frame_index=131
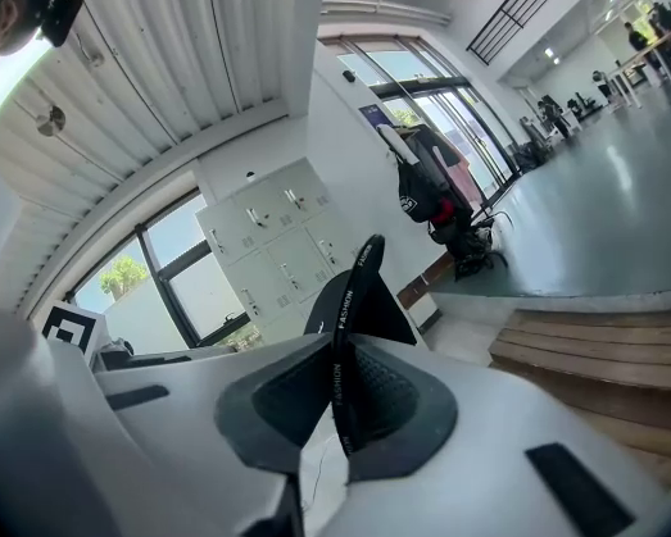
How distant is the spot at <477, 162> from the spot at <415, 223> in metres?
2.35 meters.
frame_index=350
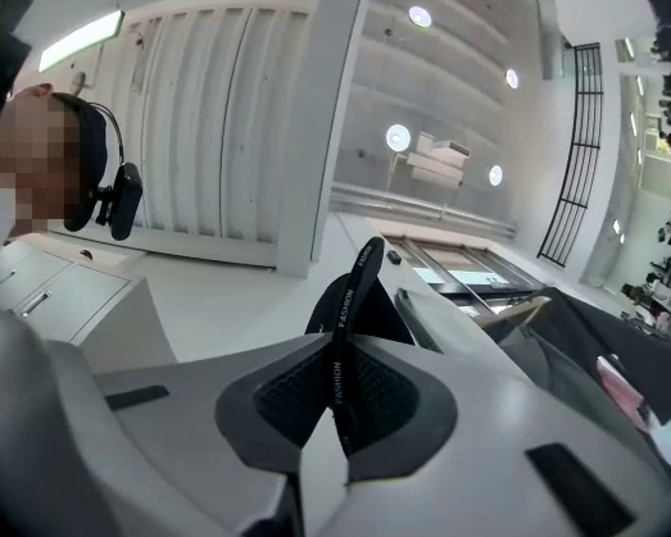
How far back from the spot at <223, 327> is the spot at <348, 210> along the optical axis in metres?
2.67 meters.
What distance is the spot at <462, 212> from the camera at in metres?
3.97 meters.
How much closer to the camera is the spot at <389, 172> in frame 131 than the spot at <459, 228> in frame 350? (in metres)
2.14 meters.
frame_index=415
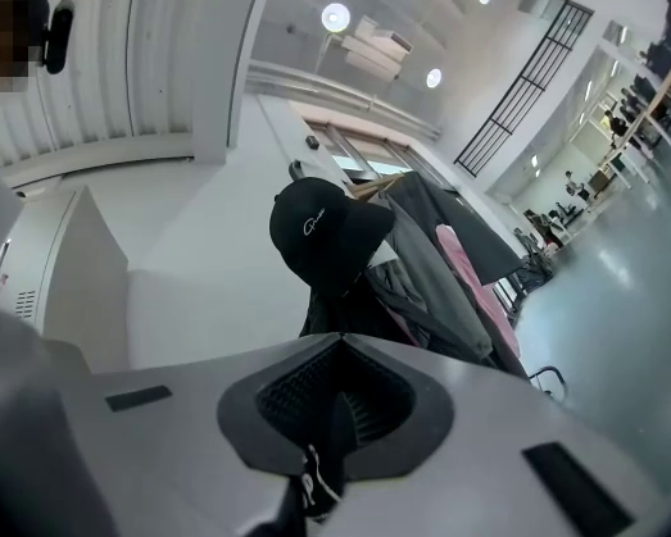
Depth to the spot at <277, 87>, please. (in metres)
2.35 meters.
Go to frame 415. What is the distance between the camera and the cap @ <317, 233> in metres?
0.29 meters.
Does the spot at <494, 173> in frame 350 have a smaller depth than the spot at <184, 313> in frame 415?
No.
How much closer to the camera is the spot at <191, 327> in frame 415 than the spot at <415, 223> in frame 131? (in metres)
1.31 meters.
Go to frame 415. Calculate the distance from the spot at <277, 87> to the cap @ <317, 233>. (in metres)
3.71 meters.
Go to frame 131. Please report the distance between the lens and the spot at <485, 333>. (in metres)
1.23 meters.
